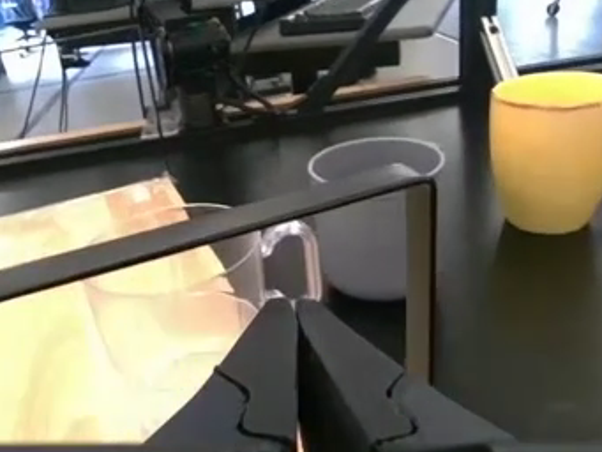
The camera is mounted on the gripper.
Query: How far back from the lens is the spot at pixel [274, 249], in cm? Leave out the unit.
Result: 23.5
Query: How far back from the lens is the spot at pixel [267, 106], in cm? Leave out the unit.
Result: 76.2
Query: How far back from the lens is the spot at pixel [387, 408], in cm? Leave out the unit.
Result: 6.6
